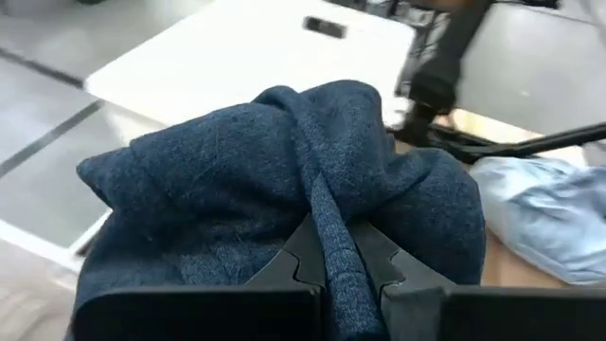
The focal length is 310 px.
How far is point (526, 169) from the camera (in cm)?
49.6
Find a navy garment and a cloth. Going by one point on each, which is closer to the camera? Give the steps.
Navy garment: at (211, 188), depth ≈ 10.5 cm
Cloth: at (543, 195), depth ≈ 46.8 cm
Comparison: 10.5 < 46.8
Closer to the camera: navy garment
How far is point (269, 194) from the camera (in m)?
0.105
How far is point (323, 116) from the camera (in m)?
0.115
